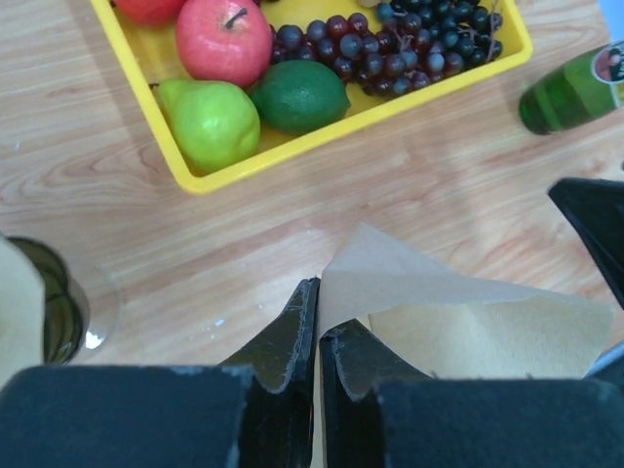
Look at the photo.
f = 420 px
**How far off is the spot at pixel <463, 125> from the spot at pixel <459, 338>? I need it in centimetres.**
37.6

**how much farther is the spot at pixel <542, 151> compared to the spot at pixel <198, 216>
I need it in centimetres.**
10.9

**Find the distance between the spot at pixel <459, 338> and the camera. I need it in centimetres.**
13.8

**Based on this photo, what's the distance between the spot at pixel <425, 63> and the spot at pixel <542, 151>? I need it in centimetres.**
19.4

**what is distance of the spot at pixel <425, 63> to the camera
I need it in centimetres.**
40.0

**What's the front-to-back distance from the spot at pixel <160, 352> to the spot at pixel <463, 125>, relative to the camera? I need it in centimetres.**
10.3

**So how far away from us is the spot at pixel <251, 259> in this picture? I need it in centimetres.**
38.5

